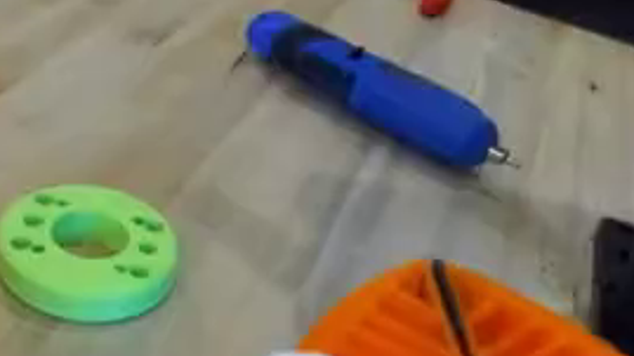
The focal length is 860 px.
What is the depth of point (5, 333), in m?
0.383
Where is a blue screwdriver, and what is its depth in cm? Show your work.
Position in the image: (375, 81)
Opposite edges: (245, 28), (511, 160)
Size in the image = √((511 - 245)² + (160 - 28)²) = 297 px
Physical size ≈ 21.8 cm
Distance = focal length · physical size / size in the image = 860 · 21.8 / 297 = 63.1 cm
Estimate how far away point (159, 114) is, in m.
0.567
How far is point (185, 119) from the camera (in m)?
0.568
